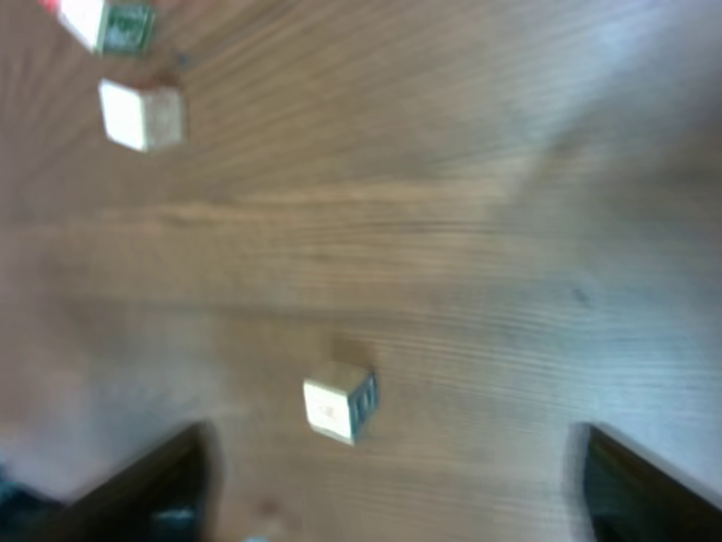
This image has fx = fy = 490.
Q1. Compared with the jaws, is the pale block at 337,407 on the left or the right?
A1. My answer: left.

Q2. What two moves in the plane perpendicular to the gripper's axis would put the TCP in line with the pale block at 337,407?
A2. Go 3.1 centimeters left and 11.1 centimeters down.

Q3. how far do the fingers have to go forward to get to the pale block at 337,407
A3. About 14.2 centimeters, forward only.

